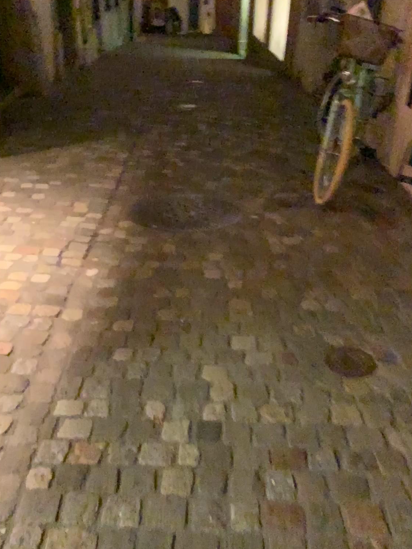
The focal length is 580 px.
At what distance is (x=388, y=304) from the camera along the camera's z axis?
2.54m

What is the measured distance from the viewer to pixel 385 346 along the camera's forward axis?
2248 millimetres

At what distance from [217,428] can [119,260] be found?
51.7 inches

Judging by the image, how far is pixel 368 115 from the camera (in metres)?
4.32

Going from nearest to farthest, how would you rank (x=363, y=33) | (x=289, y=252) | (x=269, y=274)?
(x=269, y=274), (x=289, y=252), (x=363, y=33)

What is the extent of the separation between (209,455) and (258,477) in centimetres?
16

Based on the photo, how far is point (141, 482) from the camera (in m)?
1.60

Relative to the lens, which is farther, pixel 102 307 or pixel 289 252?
pixel 289 252

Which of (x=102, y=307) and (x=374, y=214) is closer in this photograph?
(x=102, y=307)

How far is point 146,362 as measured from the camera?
2.13 m

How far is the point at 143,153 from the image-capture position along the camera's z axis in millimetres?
4756

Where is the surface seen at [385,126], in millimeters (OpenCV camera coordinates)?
(1321, -1090, 4312)

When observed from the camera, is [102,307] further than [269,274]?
No

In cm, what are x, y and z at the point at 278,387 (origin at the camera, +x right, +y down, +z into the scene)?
(25, 39, 201)

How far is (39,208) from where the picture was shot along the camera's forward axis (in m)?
3.51

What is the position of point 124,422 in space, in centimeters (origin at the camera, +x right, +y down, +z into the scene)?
(-25, 46, 182)

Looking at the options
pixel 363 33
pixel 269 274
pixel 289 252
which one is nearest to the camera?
pixel 269 274

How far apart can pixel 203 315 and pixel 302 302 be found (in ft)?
1.48

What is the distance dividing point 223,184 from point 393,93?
140 centimetres

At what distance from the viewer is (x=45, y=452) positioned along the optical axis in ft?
5.55

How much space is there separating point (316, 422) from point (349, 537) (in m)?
0.44

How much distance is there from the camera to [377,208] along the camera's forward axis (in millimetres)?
3694

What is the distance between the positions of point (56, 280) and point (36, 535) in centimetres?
142
